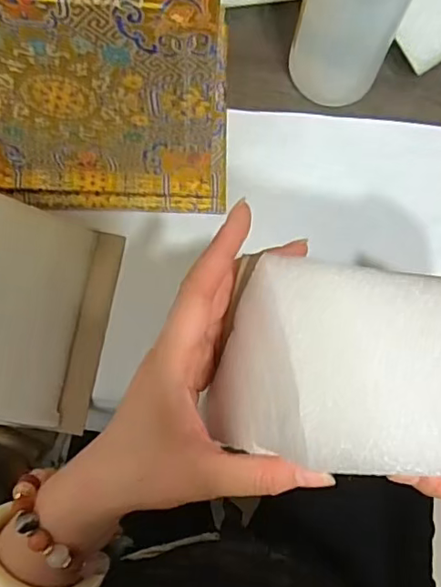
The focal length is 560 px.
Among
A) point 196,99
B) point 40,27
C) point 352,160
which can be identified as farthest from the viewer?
point 352,160

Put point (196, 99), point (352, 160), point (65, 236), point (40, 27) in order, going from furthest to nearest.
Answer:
point (352, 160)
point (65, 236)
point (196, 99)
point (40, 27)

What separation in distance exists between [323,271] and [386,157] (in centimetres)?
25.8

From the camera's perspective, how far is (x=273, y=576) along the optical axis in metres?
0.370

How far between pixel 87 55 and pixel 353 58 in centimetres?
23.3

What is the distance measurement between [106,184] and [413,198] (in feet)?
0.821

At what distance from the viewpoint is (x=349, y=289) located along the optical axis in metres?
0.259

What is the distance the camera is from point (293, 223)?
48.3 centimetres

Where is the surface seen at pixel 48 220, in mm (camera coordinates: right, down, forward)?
(-129, -52, 432)

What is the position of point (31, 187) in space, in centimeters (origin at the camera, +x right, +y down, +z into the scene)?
(-14.5, -7.8, 44.7)

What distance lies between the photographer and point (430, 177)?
47.8 centimetres

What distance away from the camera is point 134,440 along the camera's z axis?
264 mm

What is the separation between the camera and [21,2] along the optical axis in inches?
10.98

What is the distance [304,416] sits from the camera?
0.199 m

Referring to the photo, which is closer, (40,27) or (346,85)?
(40,27)

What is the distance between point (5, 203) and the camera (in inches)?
16.22

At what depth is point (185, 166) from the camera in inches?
16.73

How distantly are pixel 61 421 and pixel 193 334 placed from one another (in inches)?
8.09

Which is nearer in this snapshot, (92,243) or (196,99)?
(196,99)

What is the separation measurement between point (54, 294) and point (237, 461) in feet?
0.750

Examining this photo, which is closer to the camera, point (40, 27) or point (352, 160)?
point (40, 27)

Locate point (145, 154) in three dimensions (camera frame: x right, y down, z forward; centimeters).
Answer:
(-5.2, -9.5, 41.0)

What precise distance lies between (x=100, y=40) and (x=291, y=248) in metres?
0.143
